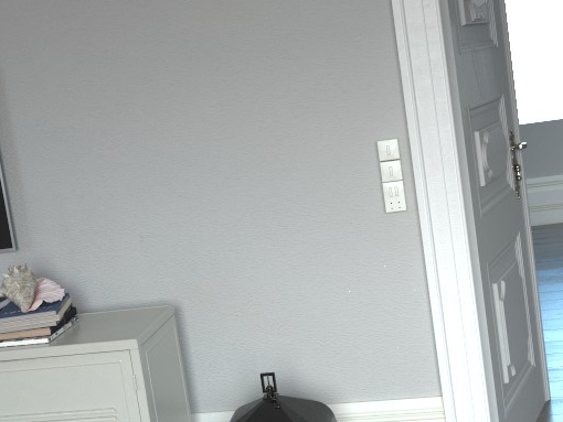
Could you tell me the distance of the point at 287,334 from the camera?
3.11 meters

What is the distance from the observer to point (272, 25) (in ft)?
9.72

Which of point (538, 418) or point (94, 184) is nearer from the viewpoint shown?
point (94, 184)

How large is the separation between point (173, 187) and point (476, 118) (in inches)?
40.3

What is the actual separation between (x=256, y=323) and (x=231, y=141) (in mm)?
586

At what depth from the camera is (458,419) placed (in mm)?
3040

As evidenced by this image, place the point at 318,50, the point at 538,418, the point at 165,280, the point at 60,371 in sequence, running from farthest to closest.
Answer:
the point at 538,418 > the point at 165,280 > the point at 318,50 > the point at 60,371

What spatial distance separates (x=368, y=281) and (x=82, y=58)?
3.74ft

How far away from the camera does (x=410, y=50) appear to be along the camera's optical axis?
289 centimetres

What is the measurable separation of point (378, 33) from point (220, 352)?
3.67ft

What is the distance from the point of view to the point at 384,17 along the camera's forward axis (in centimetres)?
291

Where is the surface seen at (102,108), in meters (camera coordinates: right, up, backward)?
(-0.57, 0.33, -3.09)

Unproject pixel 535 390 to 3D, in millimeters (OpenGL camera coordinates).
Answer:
(947, -672, -3740)

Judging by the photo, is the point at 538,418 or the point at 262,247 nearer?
the point at 262,247

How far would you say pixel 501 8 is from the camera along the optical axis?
3682 mm

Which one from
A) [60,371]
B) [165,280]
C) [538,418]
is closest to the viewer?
[60,371]

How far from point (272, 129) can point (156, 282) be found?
629 millimetres

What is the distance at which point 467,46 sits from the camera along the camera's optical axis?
3.23 metres

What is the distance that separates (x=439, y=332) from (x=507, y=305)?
0.48m

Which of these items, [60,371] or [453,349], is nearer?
[60,371]

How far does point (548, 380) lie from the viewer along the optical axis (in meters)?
3.89

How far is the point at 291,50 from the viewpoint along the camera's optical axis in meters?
2.97

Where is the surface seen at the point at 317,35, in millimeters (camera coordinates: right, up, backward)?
(106, 526, -2948)
